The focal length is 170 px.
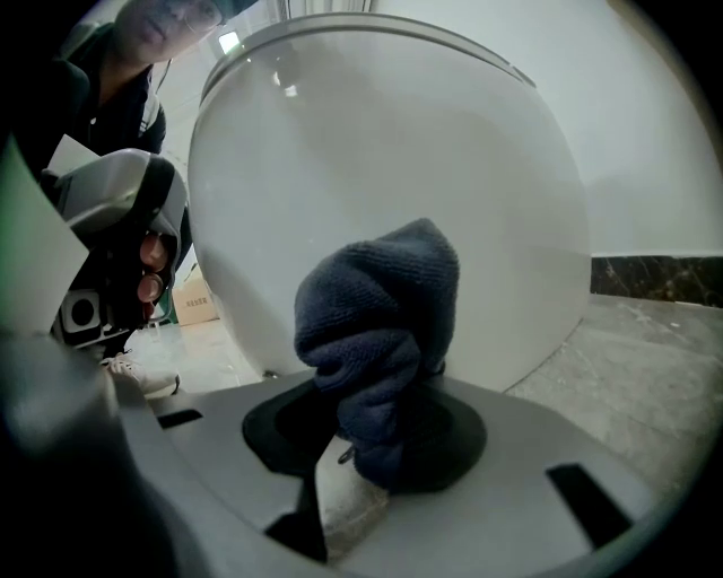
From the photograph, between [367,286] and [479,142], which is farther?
[479,142]

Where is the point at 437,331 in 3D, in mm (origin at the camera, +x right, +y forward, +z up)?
(38, 85, -25)

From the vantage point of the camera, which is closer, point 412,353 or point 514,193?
point 412,353

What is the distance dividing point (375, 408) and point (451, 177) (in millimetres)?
365

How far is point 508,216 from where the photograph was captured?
281 millimetres

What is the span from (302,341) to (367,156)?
324 millimetres

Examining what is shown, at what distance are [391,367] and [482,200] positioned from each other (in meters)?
0.365

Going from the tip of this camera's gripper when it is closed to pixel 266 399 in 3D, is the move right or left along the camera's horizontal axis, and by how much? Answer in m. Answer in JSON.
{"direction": "left", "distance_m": 0.035}

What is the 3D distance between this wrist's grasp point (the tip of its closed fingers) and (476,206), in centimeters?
35.2

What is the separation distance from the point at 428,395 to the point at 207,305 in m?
2.071

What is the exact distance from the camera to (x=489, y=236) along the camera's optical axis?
0.965 ft

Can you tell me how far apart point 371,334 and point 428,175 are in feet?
1.051

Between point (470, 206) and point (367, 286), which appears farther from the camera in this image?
point (470, 206)

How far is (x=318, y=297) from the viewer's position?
79 millimetres

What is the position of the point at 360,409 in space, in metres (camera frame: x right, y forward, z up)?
(-0.002, 0.074, -0.062)

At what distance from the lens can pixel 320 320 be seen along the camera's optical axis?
7.6 cm

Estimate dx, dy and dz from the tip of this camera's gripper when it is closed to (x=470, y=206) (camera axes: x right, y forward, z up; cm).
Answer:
(20.9, 17.7, 20.6)

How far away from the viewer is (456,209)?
286mm

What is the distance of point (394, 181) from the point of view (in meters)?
0.276

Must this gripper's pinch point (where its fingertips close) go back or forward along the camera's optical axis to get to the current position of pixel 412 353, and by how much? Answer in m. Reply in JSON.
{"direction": "back", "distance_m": 0.030}

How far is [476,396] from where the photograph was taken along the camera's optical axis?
0.059 meters

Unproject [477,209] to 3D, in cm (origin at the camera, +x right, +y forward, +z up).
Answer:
(21.8, 28.4, 14.8)

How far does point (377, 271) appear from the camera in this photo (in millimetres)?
74

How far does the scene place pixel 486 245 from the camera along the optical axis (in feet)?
0.976

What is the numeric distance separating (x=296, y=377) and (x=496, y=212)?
0.414 meters
